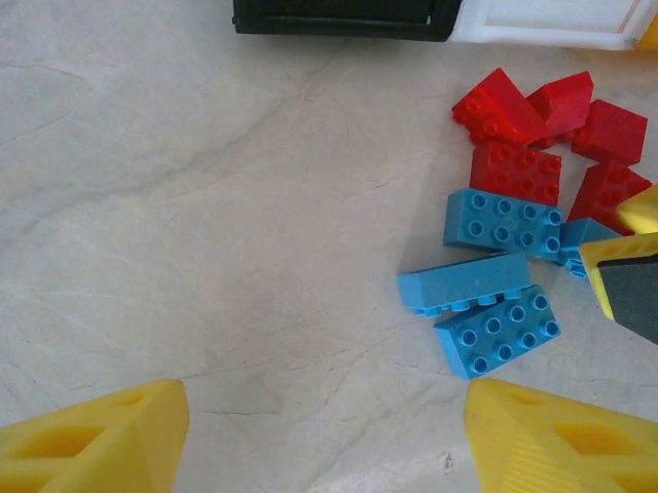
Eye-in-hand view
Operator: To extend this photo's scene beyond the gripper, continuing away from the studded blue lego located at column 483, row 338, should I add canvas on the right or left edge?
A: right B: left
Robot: B
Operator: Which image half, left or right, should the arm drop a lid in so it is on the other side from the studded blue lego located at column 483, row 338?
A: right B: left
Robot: B
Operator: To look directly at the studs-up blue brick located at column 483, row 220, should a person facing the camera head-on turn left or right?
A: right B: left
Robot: B
